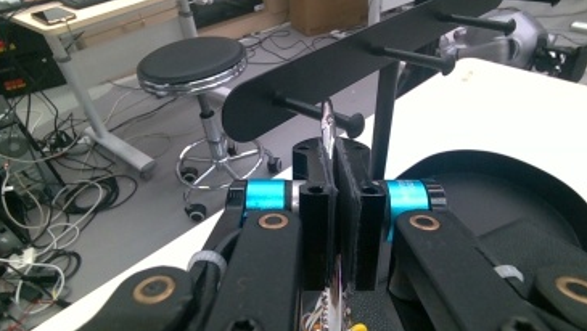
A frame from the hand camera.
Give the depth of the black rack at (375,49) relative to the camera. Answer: 17.6 centimeters
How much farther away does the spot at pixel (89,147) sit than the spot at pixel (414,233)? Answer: 156.7 centimeters
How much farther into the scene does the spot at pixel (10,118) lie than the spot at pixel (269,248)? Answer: 116.7 centimeters
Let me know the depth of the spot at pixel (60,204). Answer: 134.2 centimeters
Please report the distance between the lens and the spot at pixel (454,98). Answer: 47.9 centimeters
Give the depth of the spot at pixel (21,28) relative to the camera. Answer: 195.3 centimeters
